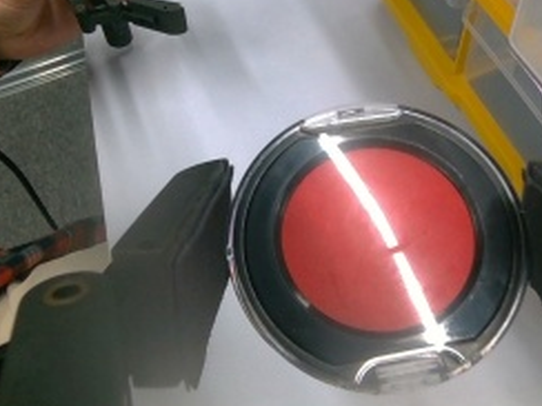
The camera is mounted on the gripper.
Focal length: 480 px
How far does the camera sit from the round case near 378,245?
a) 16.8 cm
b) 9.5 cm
b
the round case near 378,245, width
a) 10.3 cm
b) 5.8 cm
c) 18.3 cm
b
